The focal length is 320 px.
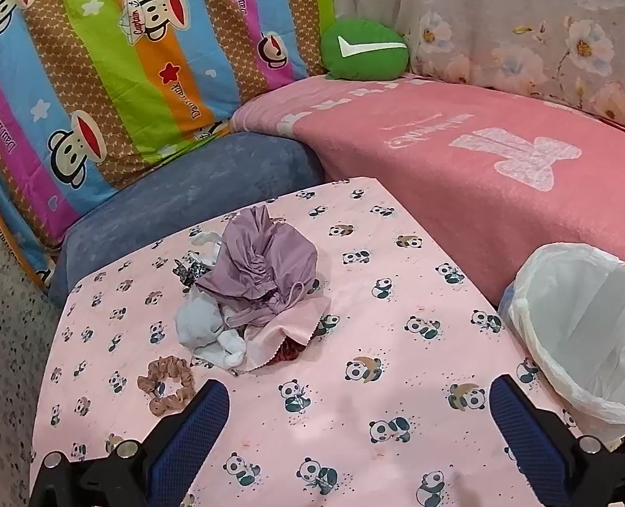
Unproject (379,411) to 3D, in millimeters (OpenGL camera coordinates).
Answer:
(56, -138, -250)

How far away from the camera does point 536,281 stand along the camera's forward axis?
32.6 centimetres

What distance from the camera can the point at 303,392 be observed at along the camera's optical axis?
281mm

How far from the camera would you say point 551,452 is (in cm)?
5.3

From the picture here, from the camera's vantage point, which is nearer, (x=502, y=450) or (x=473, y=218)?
(x=502, y=450)

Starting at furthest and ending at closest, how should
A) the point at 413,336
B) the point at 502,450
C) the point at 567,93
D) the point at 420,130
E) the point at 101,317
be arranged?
the point at 567,93
the point at 420,130
the point at 101,317
the point at 413,336
the point at 502,450

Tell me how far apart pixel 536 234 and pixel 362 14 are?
1.20 m

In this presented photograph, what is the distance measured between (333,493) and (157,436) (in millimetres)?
198

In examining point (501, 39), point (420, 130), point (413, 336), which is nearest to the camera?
point (413, 336)

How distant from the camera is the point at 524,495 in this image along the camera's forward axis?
0.504ft

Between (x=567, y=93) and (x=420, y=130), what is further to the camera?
(x=567, y=93)

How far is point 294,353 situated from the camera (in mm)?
304

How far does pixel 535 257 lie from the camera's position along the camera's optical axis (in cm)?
30.6

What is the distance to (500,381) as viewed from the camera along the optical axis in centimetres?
9.1

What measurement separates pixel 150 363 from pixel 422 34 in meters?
1.28

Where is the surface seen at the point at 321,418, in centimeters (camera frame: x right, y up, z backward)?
(0.4, -14.6, -25.7)

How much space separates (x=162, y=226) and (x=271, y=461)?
22.48 inches

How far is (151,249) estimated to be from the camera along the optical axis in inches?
21.72

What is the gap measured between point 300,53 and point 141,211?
2.744 feet

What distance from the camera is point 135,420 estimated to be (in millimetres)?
287

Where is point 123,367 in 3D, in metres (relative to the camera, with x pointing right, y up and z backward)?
(-0.255, -0.139, -0.349)

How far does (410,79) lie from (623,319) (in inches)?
44.96

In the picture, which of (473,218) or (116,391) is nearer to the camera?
(116,391)
